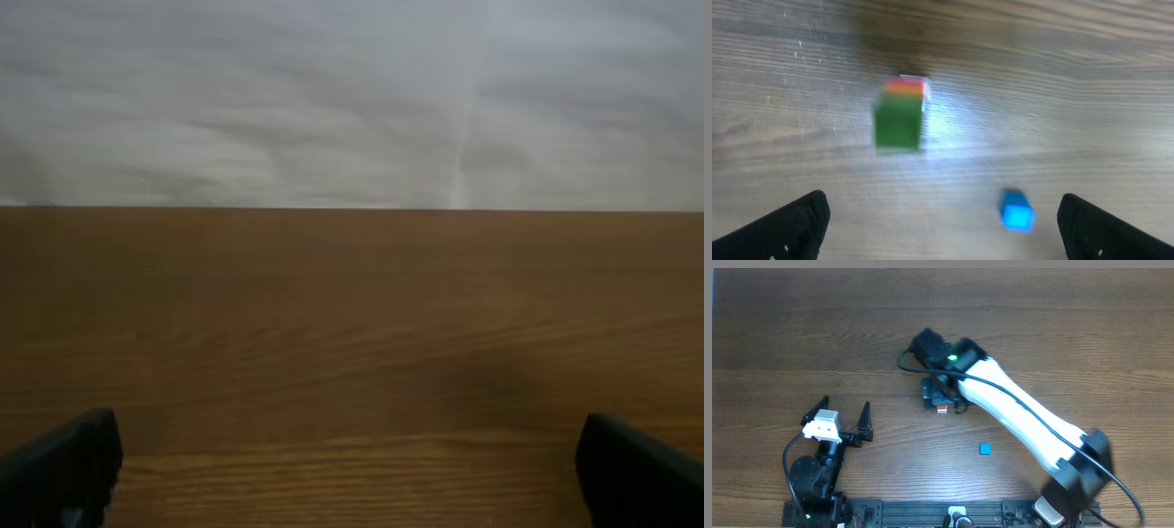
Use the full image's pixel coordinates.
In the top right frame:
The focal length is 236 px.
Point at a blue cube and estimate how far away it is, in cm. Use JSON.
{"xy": [1017, 211], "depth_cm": 24.3}
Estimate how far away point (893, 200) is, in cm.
26.6
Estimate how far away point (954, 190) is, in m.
0.264
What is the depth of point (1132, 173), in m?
0.261
